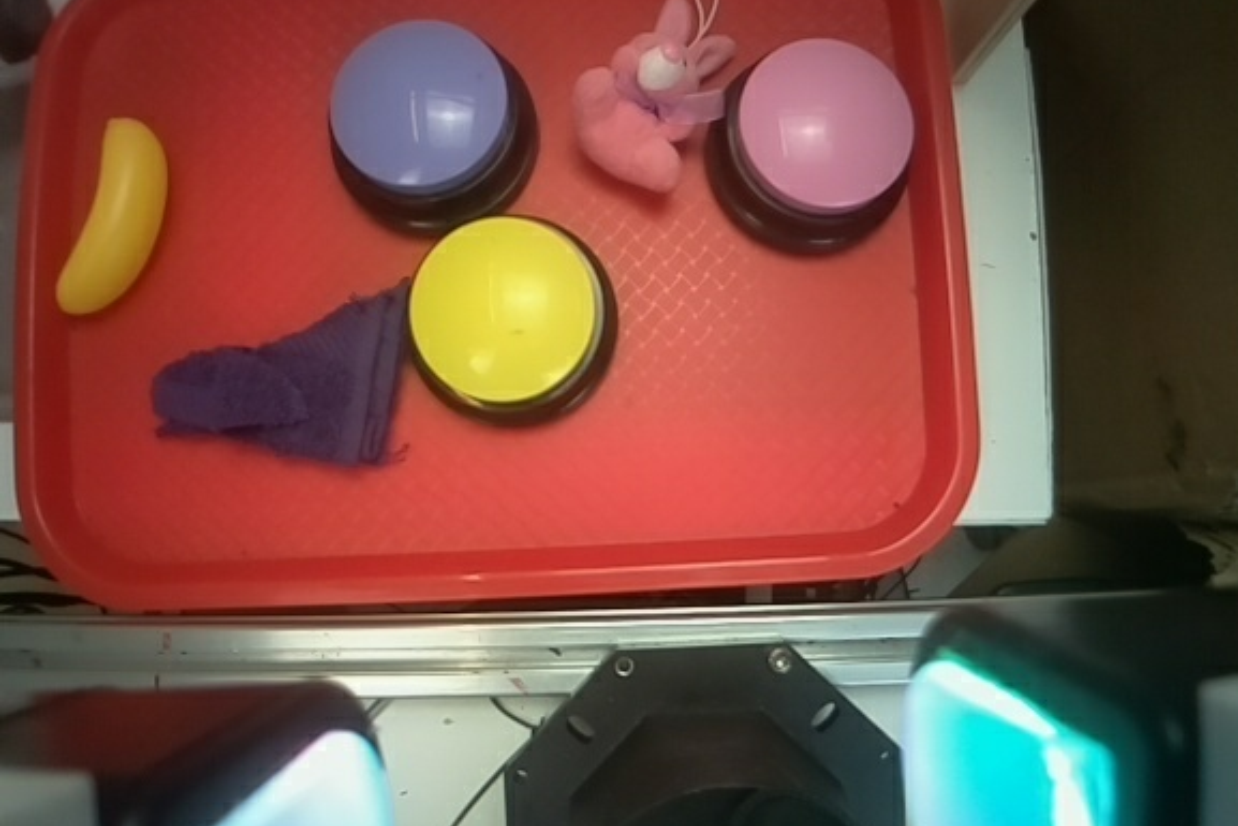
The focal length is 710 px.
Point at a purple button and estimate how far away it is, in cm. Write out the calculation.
Position in the image: (425, 99)
Endpoints: (333, 135), (509, 87)
Size in pixels = √((509 - 333)² + (135 - 87)²) = 182 px
True size ≈ 6.9 cm
Depth = focal length · true size / size in pixels = 710 · 6.9 / 182 = 26.9 cm
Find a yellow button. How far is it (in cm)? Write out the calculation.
Position in the image: (509, 312)
Endpoints: (511, 215), (511, 421)
Size in pixels = 421 - 215 = 206 px
True size ≈ 7.8 cm
Depth = focal length · true size / size in pixels = 710 · 7.8 / 206 = 26.9 cm
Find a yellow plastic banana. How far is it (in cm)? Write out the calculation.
Position in the image: (112, 213)
Endpoints: (89, 213), (157, 234)
Size in pixels = √((157 - 89)² + (234 - 213)²) = 71 px
True size ≈ 2.8 cm
Depth = focal length · true size / size in pixels = 710 · 2.8 / 71 = 28.0 cm
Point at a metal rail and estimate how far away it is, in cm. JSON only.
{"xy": [537, 629], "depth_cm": 27.6}
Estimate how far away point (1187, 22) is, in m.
0.272
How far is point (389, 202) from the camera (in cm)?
27.4
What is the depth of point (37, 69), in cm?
28.2
